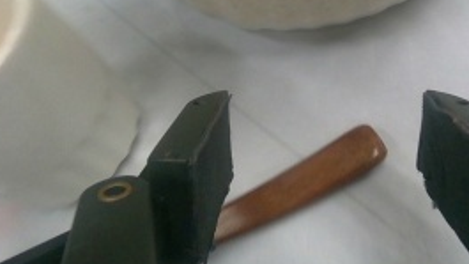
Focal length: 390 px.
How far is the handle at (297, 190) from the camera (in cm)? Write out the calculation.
True span ≈ 1.4 cm
Endpoints: (286, 171), (306, 204)
Apparent span = √((306 - 286)² + (204 - 171)²) = 39 px
Distance from the camera = focal length × true span / apparent span = 390 × 1.4 / 39 = 14.0 cm
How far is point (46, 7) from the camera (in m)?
0.120
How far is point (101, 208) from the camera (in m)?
0.064
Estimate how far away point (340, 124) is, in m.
0.147
